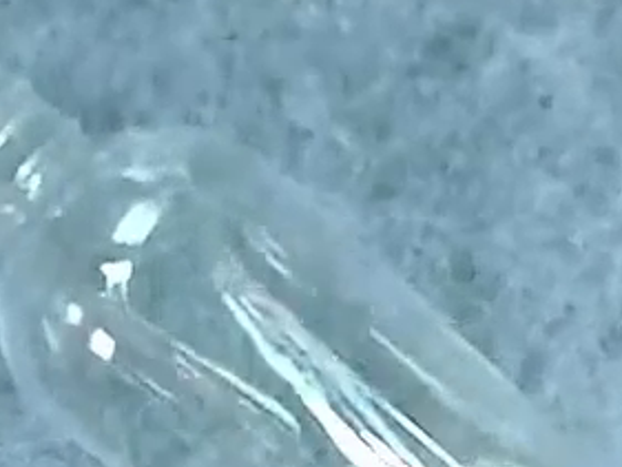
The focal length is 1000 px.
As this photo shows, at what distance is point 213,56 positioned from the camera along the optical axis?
0.431ft

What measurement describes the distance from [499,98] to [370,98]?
0.017 meters

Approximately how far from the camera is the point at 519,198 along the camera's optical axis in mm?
141

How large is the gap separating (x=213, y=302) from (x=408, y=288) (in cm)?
2.8

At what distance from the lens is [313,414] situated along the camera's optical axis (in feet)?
0.497

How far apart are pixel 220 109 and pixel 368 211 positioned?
2.5cm

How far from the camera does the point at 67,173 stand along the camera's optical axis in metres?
0.136

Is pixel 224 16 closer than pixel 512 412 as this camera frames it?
Yes

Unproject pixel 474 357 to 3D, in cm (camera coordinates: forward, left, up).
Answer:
(14.9, -2.4, -1.8)

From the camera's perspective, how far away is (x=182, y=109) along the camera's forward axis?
13.4cm

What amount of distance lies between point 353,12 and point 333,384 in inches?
2.13

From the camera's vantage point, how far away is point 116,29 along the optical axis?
0.425 ft

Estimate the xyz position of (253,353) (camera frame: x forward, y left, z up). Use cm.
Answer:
(14.7, 0.8, -1.8)

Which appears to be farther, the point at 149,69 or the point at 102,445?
the point at 102,445

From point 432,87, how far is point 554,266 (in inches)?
1.26

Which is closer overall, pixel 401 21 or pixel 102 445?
pixel 401 21

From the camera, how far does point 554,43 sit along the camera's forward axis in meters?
0.133

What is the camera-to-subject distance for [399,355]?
149 millimetres

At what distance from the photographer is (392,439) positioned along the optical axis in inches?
6.06

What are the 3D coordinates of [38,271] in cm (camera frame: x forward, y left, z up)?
(14.1, 3.9, -0.5)
